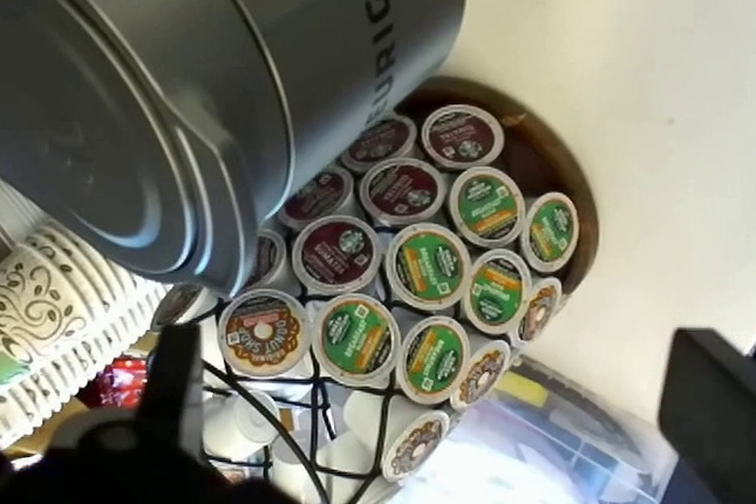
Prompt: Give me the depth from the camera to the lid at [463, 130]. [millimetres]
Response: 547

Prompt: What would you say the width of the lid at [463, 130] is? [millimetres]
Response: 52

